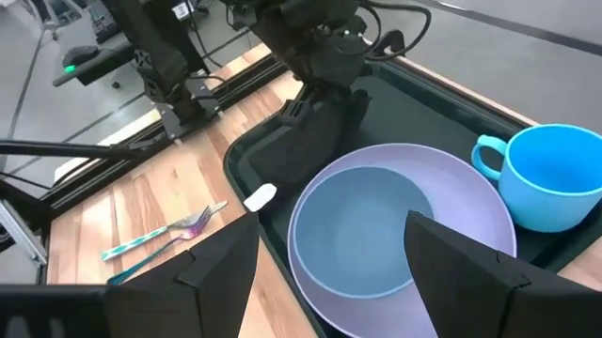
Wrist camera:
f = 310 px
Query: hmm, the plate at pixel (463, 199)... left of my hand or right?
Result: Right, I think.
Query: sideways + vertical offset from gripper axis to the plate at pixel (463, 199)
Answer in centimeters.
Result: It's 18.4 cm right and 10.6 cm down.
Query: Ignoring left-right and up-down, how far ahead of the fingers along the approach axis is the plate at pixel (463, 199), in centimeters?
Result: Around 23.7 cm forward.
